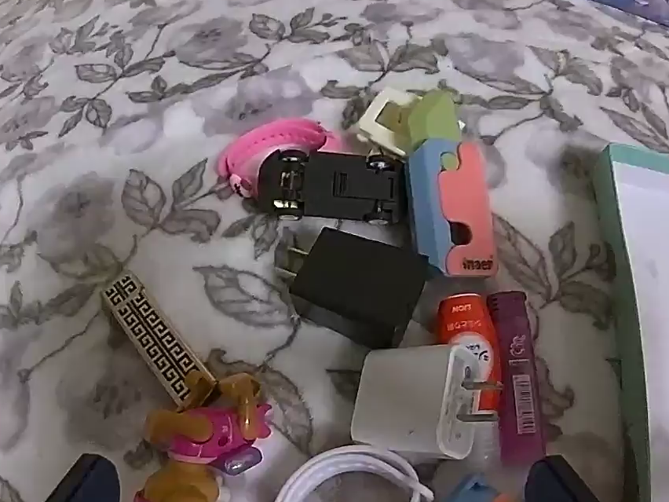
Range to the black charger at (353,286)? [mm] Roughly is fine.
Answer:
205 millimetres
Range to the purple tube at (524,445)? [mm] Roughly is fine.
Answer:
190 millimetres
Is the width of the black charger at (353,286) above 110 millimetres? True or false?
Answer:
false
